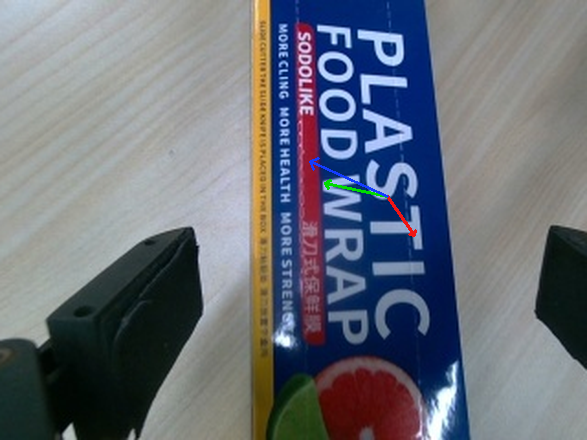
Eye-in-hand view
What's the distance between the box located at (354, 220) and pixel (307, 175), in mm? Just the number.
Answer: 17
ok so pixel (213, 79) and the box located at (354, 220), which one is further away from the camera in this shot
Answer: pixel (213, 79)
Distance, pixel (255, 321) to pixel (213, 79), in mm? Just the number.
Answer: 105
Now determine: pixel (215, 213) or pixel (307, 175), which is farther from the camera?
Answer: pixel (215, 213)
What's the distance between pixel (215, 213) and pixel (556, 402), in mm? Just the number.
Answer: 150
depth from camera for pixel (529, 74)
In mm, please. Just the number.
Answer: 173
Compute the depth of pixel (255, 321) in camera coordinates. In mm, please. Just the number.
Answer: 95
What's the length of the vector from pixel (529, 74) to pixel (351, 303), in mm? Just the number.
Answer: 150
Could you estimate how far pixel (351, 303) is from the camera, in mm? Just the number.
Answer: 95
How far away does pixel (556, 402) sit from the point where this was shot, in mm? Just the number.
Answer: 145
